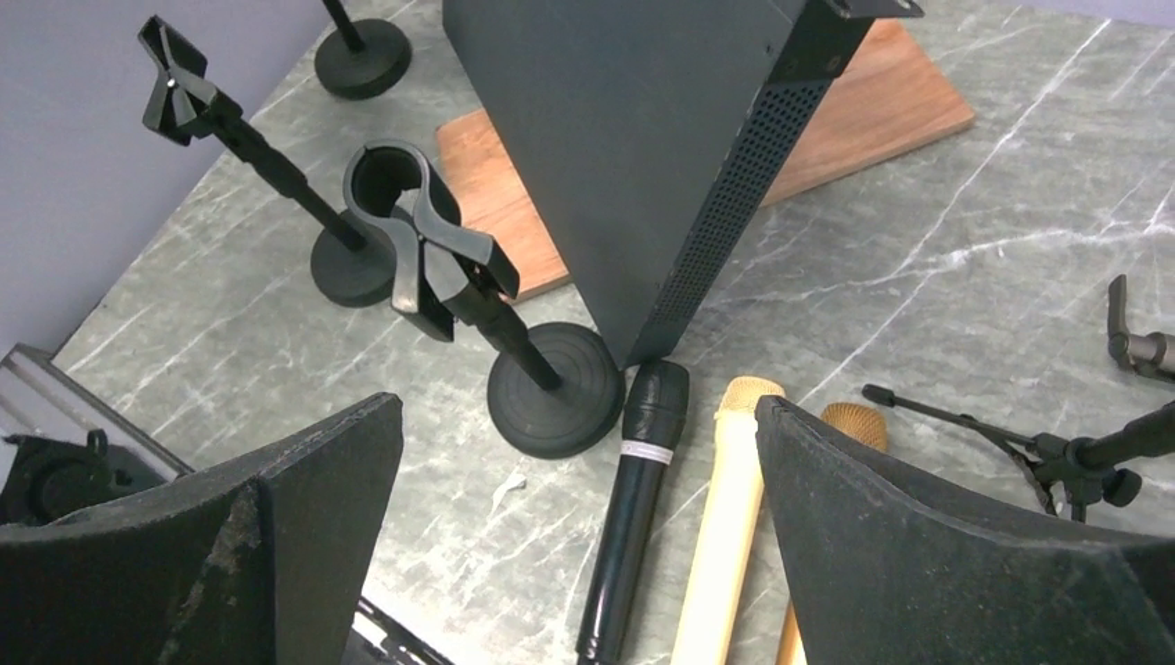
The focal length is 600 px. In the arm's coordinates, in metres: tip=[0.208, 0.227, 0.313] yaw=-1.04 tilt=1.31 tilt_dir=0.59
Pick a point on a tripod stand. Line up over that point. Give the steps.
Tripod stand: pixel (1074, 463)
Spot straight below the gripper: (690, 536)
Offset right in the image ≈ 0.217 m
Offset up in the image ≈ 0.026 m
Image right, in the arm's axes = (cos(yaw), sin(yaw)) = (cos(-1.04), sin(-1.04)) = (0.506, -0.862)
Image up, in the arm's axes = (-sin(yaw), cos(yaw)) = (0.862, 0.506)
Move = offset right · image right + offset up · image up = 0.217 · (0.506, -0.862) + 0.026 · (0.862, 0.506) = (0.132, -0.174) m
Goal = tip + move = (0.208, 0.227) + (0.132, -0.174) = (0.340, 0.053) m
Length of the move = √(0.132² + (-0.174)²) = 0.218 m
Lined up before moving (within 0.02 m)? 0.218 ≥ 0.02, so no
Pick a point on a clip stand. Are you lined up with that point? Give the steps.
Clip stand: pixel (556, 380)
Spot straight below the gripper: (690, 536)
Offset right in the image ≈ -0.091 m
Offset up in the image ≈ 0.111 m
Image right, in the arm's axes = (cos(yaw), sin(yaw)) = (cos(-1.04), sin(-1.04)) = (0.506, -0.862)
Image up, in the arm's axes = (-sin(yaw), cos(yaw)) = (0.862, 0.506)
Move = offset right · image right + offset up · image up = -0.091 · (0.506, -0.862) + 0.111 · (0.862, 0.506) = (0.050, 0.135) m
Goal = tip + move = (0.208, 0.227) + (0.050, 0.135) = (0.258, 0.362) m
Length of the move = √(0.050² + 0.135²) = 0.144 m
Lined up (within 0.02 m)? 0.144 ≥ 0.02, so no
